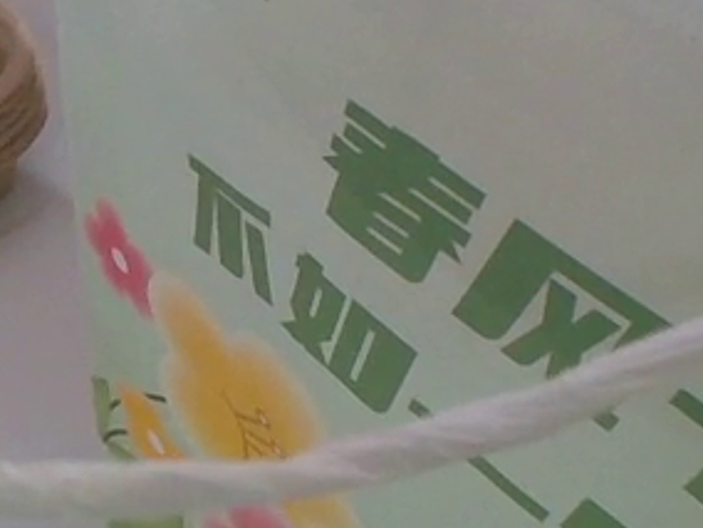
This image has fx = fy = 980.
Operator: What is the depth value of point [313, 145]? (Unit: mm) No need to be exact.
Robot: 123
Operator: What's the camera's distance to point [617, 492]? (Unit: mm) No need to be exact.
Robot: 107
Operator: Of point [18, 333] and point [528, 301], which one is farther from the camera?
Robot: point [18, 333]
Operator: Can you tell how far point [444, 115] is from the camera? (Unit: mm) No need to be exact.
Robot: 103
Operator: Give the 3D distance separating point [18, 333] and point [313, 145]. (Unit: mm) No need to be exact.
Robot: 260
